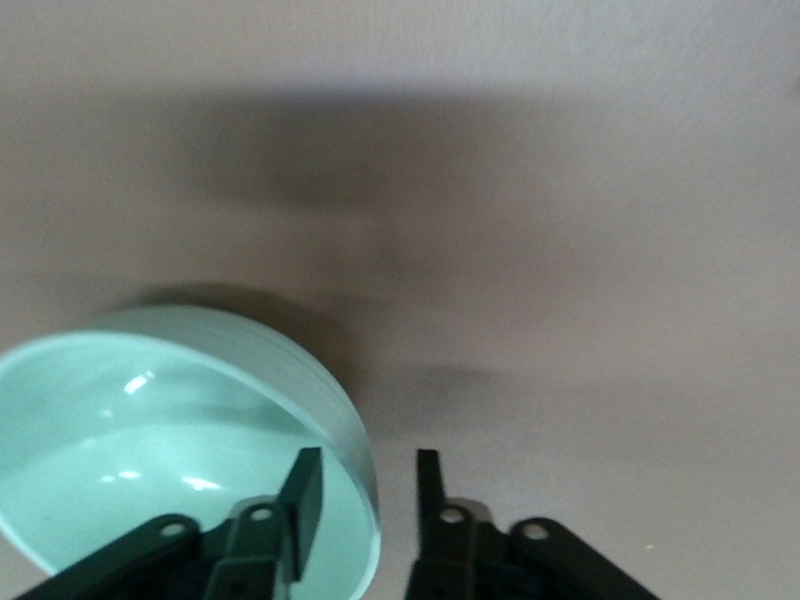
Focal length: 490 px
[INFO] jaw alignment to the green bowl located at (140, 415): Left: 0.093 m, then up: 0.011 m
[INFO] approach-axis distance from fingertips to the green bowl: 0.030 m
